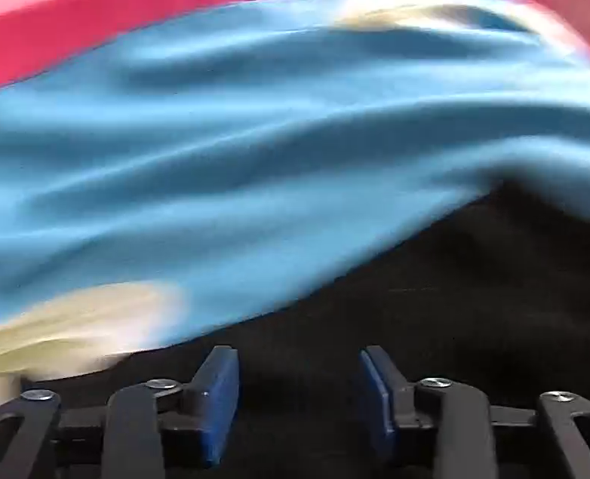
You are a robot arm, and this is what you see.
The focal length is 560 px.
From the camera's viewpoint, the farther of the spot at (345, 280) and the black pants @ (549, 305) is the spot at (345, 280).
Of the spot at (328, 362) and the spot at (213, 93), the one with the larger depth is the spot at (213, 93).
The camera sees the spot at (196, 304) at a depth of 9.5 inches.
